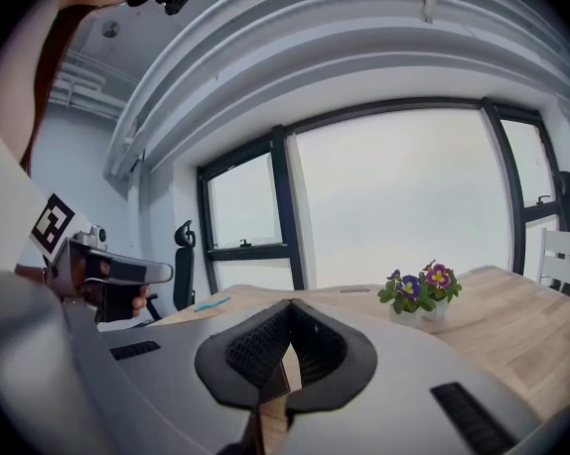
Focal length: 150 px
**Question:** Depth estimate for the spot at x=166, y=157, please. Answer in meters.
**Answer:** 1.218 m

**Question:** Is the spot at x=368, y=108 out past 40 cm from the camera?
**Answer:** Yes

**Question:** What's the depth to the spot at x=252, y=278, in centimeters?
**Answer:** 118.7 cm

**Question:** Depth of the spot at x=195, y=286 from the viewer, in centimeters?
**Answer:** 119.1 cm

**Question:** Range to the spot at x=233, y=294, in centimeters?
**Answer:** 71.0 cm

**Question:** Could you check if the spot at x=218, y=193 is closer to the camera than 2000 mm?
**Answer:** Yes

